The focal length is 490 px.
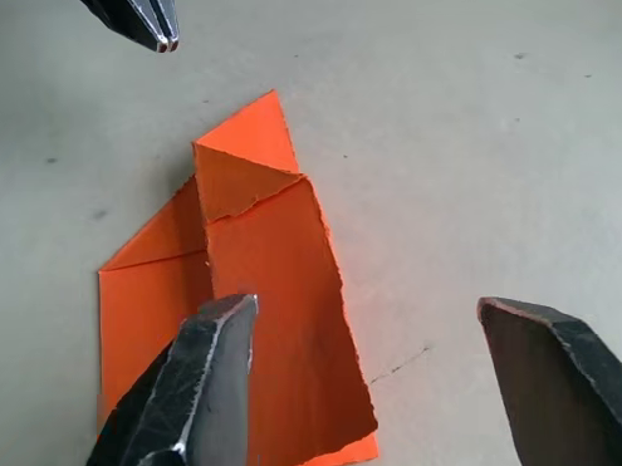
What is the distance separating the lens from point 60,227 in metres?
0.183

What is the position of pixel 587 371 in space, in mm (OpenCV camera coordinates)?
(39, 19, 66)

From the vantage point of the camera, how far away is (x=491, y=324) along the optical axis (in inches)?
4.14

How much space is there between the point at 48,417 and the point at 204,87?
141mm

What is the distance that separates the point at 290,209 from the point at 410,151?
66 mm

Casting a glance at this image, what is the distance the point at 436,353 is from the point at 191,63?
0.165 metres

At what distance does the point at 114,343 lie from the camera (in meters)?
0.156

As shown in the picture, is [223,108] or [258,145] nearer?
[258,145]

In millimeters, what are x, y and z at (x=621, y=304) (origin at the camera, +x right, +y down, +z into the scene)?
(99, 23, 149)

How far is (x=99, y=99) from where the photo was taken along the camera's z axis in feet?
0.711

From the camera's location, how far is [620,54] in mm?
212

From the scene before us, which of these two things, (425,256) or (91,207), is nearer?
(425,256)

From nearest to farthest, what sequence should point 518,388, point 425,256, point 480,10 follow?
point 518,388
point 425,256
point 480,10

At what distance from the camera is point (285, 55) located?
22.6cm

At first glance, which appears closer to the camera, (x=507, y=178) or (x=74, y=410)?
(x=74, y=410)

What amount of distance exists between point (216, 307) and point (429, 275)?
0.090 meters

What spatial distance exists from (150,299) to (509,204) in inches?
5.07

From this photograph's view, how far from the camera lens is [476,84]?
0.681ft

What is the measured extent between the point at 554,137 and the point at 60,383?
19.4 centimetres

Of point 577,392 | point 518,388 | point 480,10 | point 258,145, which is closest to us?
point 577,392

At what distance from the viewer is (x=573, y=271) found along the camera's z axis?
15.7 cm

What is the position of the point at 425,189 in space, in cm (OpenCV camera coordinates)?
(4.2, -1.6, 18.1)

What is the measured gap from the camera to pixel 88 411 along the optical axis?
146mm
